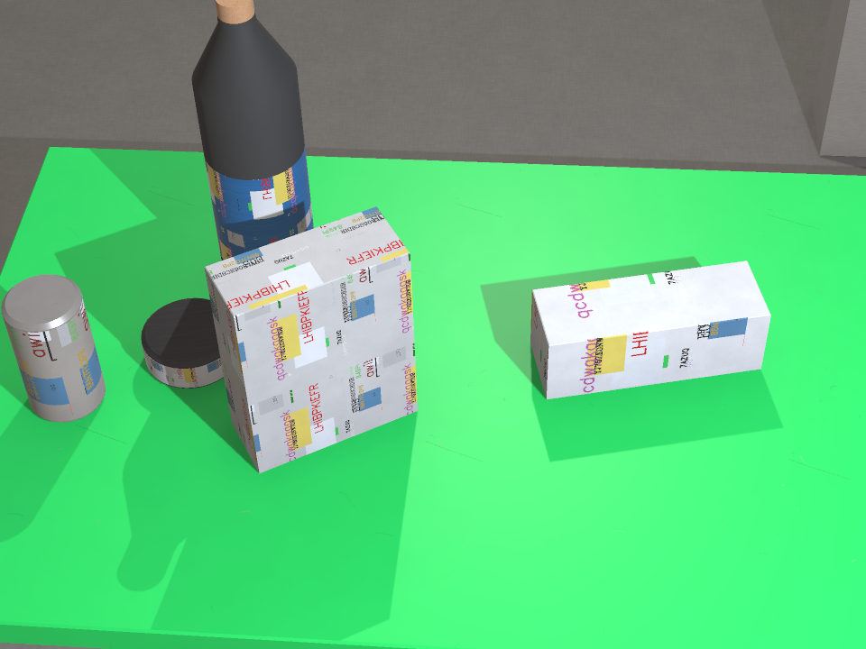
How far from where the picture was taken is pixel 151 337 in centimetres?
139.5

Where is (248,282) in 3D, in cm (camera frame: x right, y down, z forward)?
(-14.1, -3.2, 121.9)

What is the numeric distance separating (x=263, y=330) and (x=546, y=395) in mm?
284

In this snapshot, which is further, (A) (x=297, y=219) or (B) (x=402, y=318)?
(A) (x=297, y=219)

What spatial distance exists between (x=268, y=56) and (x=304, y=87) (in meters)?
1.407

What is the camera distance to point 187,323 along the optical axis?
1.406m

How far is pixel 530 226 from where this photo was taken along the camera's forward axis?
1533mm

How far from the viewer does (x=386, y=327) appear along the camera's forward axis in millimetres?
1283

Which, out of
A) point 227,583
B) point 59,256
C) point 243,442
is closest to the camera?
point 227,583

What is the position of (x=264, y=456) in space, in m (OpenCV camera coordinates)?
(-0.139, 0.110, 1.319)

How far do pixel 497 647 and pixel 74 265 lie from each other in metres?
0.578

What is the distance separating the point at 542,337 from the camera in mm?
1356

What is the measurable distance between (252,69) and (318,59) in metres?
1.474

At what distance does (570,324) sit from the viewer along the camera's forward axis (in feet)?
4.417

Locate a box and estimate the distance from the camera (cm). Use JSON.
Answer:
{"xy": [316, 337], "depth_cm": 125.2}

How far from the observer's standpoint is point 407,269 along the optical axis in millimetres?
1248

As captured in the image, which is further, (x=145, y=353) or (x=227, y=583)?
(x=145, y=353)

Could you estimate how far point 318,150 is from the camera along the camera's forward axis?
8.449ft
